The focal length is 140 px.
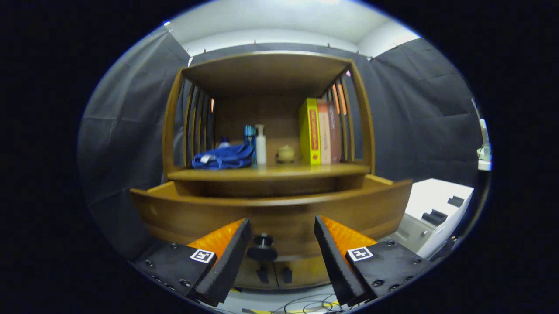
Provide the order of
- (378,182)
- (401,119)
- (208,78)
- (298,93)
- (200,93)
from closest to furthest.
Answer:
(378,182), (208,78), (200,93), (298,93), (401,119)

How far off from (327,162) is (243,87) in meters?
0.51

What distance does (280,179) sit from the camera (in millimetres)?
314

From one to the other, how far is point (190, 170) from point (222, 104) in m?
0.45

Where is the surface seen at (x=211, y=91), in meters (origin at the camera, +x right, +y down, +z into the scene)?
(-0.325, -0.371, 0.509)

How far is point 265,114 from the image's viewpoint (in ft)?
2.17

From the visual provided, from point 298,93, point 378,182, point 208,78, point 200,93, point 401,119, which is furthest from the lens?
point 401,119

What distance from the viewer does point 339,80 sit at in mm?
449

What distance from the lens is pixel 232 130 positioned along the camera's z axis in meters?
0.66

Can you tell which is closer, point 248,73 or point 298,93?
point 248,73

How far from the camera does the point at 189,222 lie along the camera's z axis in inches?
5.91

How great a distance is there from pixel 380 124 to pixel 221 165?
120.8 cm

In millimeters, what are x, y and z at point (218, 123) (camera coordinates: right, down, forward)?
(-331, -230, 651)

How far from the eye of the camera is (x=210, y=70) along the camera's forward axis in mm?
336

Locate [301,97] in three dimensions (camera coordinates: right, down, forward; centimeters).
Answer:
(9.0, -39.1, 66.3)

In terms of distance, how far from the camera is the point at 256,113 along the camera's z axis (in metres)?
0.66

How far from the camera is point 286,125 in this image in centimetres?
67.3

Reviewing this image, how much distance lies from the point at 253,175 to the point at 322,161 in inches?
11.52

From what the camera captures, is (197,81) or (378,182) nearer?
(378,182)

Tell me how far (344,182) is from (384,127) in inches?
36.87

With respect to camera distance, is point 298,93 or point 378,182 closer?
point 378,182

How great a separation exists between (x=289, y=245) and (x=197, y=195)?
38.8 cm

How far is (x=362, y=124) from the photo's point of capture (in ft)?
1.13
